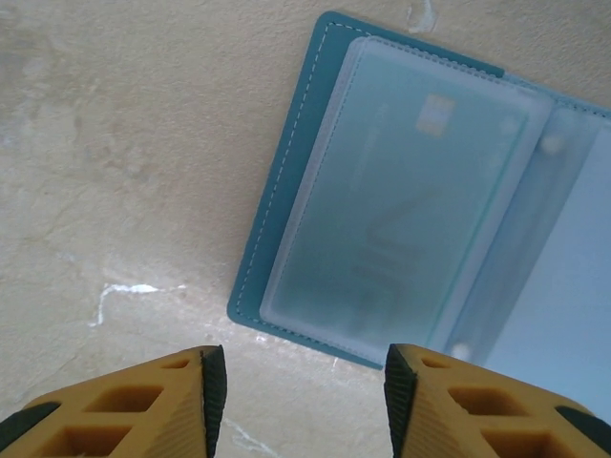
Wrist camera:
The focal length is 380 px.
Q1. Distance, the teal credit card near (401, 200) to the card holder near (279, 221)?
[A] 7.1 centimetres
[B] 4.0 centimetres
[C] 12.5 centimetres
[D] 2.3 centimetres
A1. B

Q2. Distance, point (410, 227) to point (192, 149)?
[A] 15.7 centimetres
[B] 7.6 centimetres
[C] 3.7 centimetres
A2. B

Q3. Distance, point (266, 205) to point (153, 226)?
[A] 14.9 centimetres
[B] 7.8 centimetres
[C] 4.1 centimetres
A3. C

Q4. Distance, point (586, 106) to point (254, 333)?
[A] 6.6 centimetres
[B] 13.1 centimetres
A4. B

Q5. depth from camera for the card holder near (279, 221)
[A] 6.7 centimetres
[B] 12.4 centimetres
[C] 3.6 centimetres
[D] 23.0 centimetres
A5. B

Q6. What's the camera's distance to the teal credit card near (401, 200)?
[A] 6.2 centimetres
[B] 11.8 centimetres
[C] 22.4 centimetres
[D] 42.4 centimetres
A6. B

